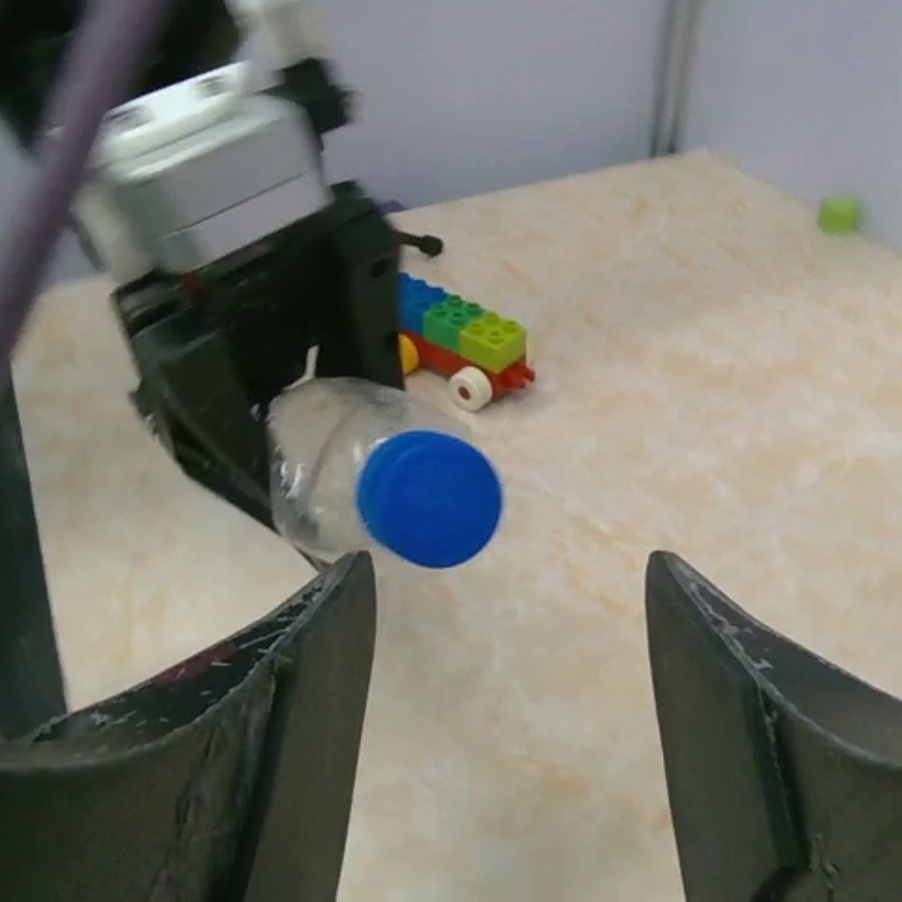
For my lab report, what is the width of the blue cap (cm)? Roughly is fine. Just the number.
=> 3
